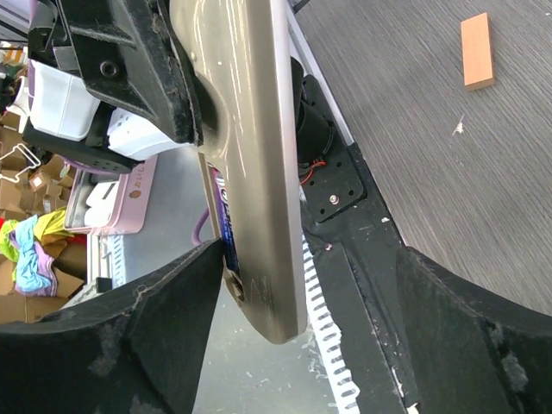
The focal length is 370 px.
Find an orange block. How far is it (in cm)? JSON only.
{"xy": [473, 28], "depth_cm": 36.8}
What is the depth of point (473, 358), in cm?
7.8
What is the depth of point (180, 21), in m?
0.10
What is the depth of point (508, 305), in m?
0.09
